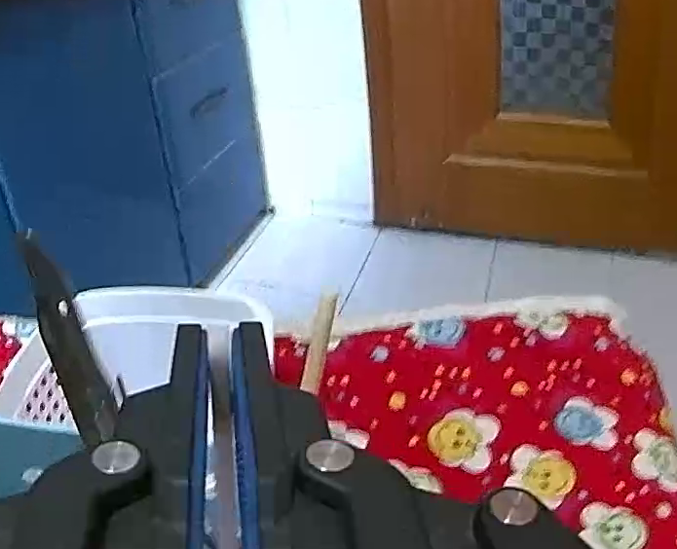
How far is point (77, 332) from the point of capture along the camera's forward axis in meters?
0.160

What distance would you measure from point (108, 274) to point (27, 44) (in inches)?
17.22

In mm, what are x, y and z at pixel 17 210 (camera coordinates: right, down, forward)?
(-455, -83, 760)

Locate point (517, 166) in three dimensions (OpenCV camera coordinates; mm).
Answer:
(412, -229, 1300)

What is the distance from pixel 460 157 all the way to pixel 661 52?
0.524m

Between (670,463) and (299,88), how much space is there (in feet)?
4.092

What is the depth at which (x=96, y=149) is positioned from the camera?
2.970 ft

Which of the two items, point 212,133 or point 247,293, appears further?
point 247,293

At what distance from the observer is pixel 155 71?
39.91 inches

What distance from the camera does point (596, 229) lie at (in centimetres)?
132.6

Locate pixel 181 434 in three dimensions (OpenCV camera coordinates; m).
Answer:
(-0.024, 0.026, 0.091)

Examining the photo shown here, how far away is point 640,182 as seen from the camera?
4.010ft

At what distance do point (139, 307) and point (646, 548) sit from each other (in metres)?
0.309

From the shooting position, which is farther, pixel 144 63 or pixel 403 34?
pixel 403 34

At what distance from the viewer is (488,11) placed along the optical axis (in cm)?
111.4

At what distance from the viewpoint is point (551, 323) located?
0.376m

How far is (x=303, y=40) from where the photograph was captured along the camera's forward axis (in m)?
1.298

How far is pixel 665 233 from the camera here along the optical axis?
4.177ft

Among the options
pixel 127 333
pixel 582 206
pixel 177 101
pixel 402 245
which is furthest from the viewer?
pixel 402 245

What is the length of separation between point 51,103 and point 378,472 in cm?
86.8

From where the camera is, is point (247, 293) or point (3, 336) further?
point (247, 293)

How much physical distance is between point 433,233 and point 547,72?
0.498 metres

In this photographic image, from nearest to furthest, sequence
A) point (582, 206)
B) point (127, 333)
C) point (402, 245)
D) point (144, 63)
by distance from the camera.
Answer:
point (127, 333), point (144, 63), point (582, 206), point (402, 245)
